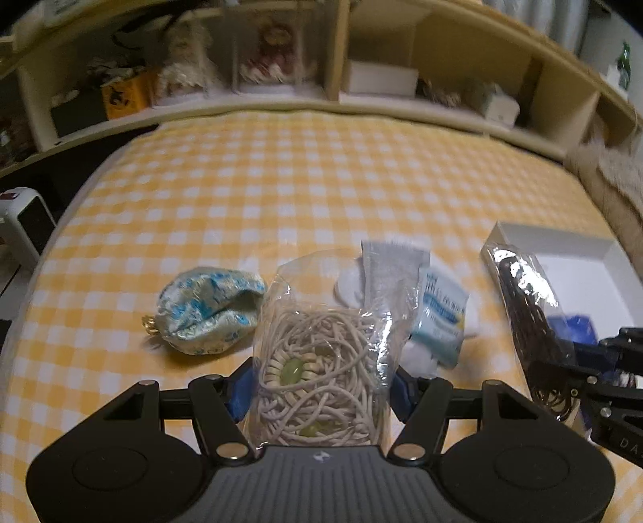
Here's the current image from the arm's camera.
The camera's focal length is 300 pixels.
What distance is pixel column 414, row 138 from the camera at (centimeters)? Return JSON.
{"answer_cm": 46.7}
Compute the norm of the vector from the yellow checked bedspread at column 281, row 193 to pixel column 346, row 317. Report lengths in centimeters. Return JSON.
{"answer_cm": 25.9}
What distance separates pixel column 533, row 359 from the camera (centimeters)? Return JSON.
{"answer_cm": 16.1}
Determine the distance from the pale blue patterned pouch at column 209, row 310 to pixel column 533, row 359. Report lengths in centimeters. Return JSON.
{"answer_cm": 22.9}
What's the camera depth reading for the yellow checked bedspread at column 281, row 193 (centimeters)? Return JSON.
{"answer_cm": 34.4}
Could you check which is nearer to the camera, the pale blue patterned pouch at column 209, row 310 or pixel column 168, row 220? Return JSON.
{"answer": "pale blue patterned pouch at column 209, row 310"}
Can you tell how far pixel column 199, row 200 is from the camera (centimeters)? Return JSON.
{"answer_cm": 32.4}
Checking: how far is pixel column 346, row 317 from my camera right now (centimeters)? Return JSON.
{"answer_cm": 12.7}
